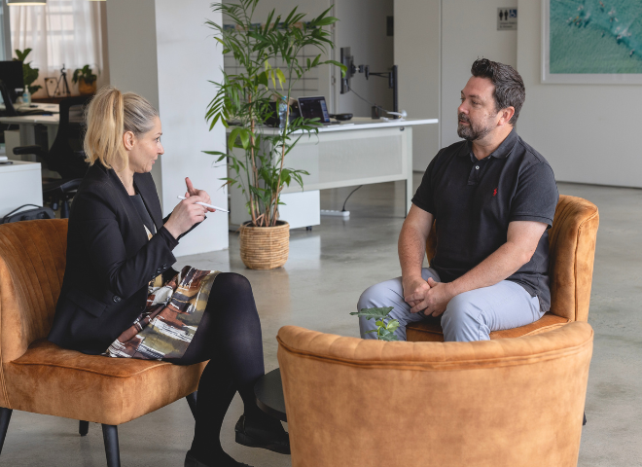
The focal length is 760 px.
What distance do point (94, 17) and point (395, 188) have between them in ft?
21.7

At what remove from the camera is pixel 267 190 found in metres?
4.84

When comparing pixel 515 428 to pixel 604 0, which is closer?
pixel 515 428

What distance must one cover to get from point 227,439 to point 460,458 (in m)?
1.42

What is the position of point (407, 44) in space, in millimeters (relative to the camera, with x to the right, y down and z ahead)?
(1084, -2383, 9578)

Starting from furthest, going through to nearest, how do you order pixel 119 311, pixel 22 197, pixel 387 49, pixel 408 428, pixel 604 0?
pixel 387 49 > pixel 604 0 > pixel 22 197 > pixel 119 311 > pixel 408 428

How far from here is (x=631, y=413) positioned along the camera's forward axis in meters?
2.67

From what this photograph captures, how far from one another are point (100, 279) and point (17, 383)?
37 centimetres

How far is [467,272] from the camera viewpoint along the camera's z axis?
93.0 inches

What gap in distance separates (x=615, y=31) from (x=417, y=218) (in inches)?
246

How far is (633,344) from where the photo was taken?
3.37 m

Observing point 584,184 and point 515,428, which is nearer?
point 515,428

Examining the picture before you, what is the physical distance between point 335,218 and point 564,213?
428 cm

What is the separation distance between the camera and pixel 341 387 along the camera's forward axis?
1244 mm

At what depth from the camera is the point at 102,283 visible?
2.04 meters

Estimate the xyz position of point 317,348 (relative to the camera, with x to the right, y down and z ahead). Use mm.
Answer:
(-6, 190, 1252)

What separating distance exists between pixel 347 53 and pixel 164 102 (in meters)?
1.82

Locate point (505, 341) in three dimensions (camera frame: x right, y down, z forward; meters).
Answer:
(0.30, 0.17, 1.23)

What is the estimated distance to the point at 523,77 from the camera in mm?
8578

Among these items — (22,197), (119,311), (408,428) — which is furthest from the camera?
(22,197)

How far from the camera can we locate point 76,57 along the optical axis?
12.2 meters

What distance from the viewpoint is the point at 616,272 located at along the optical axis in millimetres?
4660
